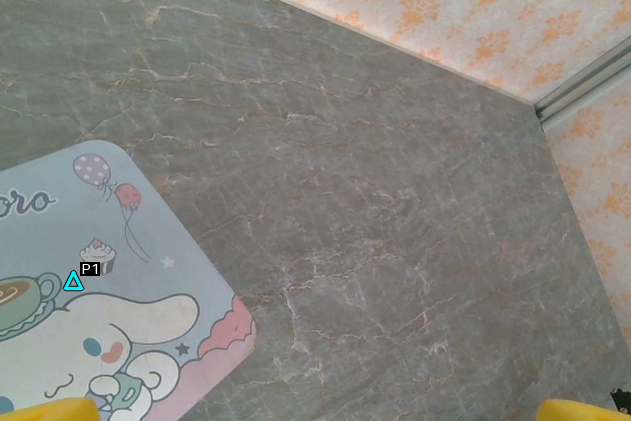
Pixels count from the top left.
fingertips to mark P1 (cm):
13.5
